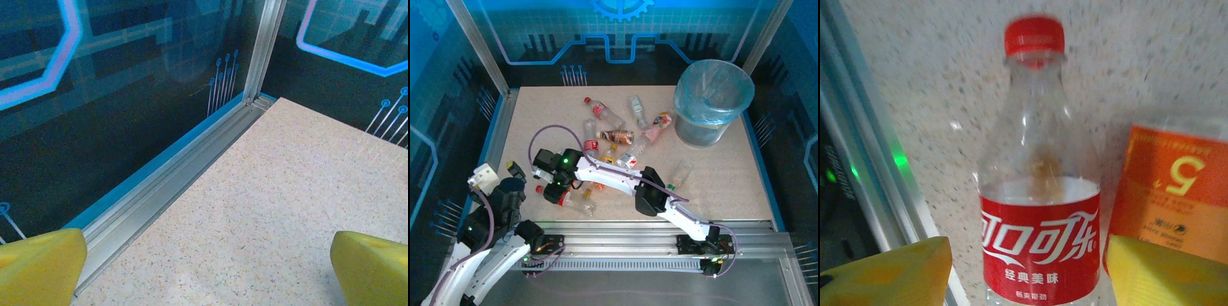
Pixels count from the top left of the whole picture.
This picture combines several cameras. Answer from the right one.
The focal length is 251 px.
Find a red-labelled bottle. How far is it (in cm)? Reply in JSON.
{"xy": [1040, 210], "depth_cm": 10.5}
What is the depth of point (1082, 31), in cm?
15.1
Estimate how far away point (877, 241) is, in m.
0.194
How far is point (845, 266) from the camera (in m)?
0.068
